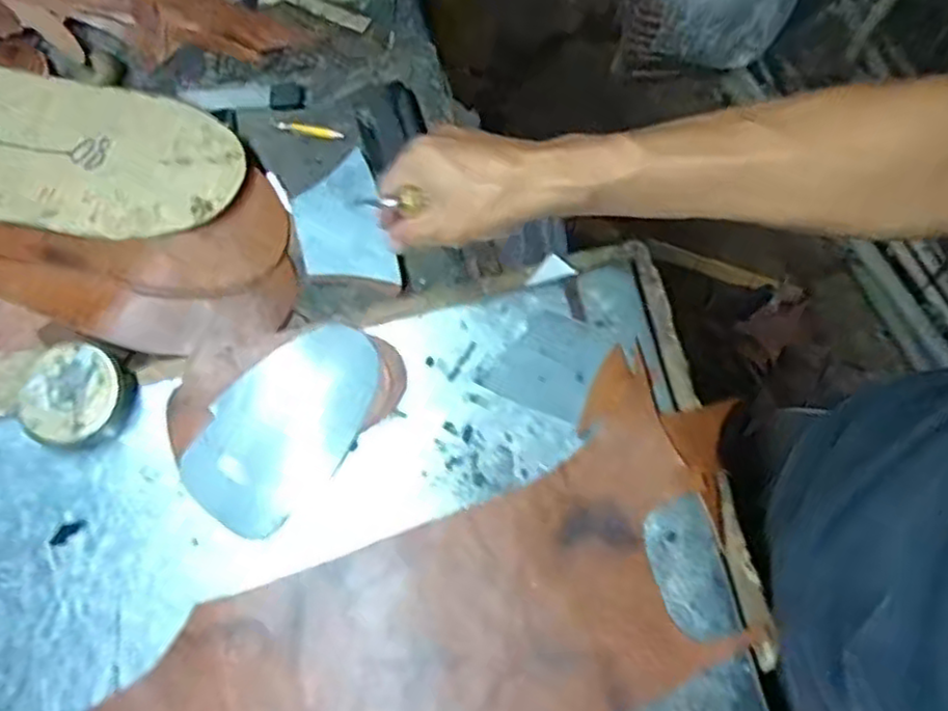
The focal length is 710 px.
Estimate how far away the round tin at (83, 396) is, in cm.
52.1
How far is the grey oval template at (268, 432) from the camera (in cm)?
51.8
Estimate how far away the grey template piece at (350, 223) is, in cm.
58.5
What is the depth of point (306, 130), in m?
0.620
